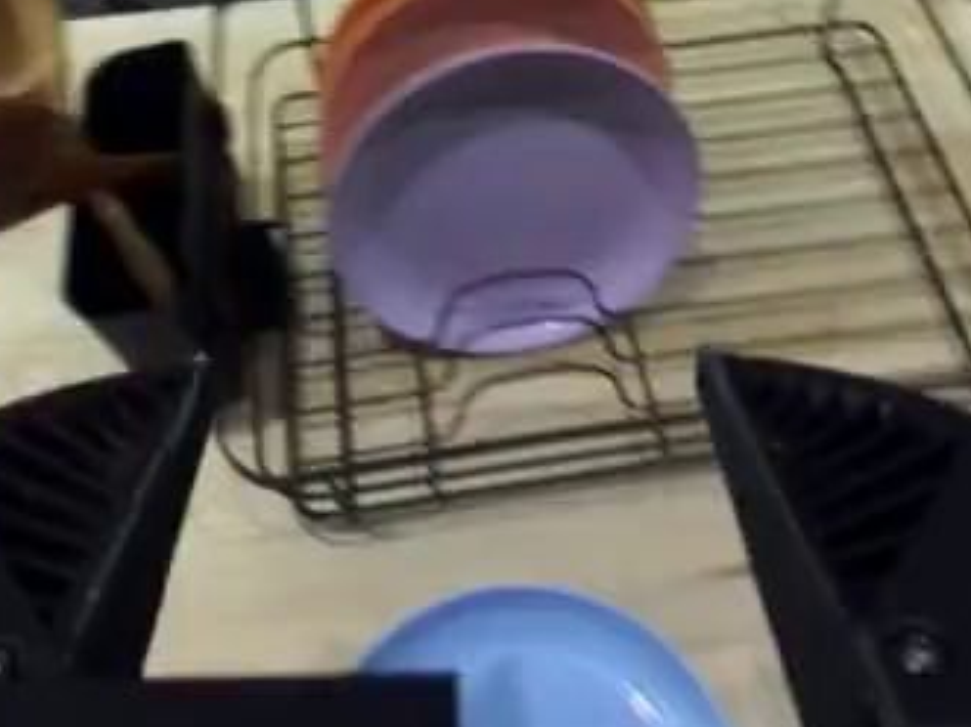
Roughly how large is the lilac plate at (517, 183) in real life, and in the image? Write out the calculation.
Actual size ≈ 17.2 cm
Edges: (332, 199), (696, 199)
Size in pixels = 696 − 332 = 364 px
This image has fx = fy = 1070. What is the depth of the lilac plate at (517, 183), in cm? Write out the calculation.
Depth = focal length × actual size ÷ size in pixels = 1070 × 17.2 ÷ 364 = 50.6 cm
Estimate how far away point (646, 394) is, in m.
0.536
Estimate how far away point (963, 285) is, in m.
0.564
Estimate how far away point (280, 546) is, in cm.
50.7
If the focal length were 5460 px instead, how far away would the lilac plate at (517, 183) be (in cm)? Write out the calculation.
Depth = focal length × actual size ÷ size in pixels = 5460 × 17.2 ÷ 364 = 258.0 cm
